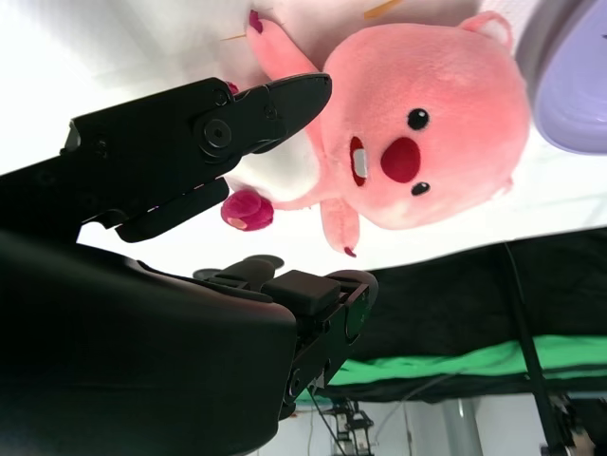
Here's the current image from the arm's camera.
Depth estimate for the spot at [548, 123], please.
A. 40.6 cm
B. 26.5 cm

B. 26.5 cm

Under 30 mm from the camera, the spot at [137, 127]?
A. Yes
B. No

B. No

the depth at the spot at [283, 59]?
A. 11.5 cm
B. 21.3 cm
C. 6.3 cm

B. 21.3 cm

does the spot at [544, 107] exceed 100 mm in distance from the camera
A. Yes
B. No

A. Yes

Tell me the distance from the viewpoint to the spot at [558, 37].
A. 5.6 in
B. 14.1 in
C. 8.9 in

C. 8.9 in

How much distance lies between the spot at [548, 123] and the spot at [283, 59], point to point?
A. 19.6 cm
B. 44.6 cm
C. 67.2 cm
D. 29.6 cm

A. 19.6 cm

